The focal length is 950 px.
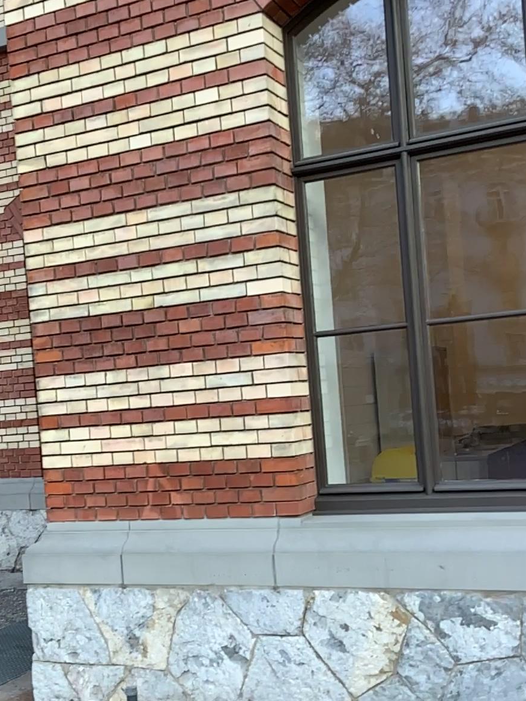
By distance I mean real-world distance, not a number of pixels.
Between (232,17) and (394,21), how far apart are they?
2.48 feet

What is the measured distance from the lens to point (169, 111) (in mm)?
4702

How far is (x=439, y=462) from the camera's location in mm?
4580

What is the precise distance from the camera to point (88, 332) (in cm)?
490

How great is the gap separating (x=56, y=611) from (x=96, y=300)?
64.0 inches

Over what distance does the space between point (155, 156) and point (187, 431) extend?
53.6 inches

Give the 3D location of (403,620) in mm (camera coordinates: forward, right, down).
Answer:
(4104, 609, 1171)

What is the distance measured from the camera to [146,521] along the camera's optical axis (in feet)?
15.5

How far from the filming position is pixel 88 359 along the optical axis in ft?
16.0

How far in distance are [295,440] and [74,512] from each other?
1275mm

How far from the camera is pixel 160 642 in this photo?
459 cm

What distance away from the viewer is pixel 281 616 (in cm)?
432

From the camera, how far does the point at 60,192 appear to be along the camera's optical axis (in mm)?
5001

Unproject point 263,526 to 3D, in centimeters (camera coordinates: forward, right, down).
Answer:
(444, 0, 82)

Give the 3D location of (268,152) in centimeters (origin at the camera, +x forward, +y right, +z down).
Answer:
(449, 2, -92)

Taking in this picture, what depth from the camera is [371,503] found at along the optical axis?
4336 mm
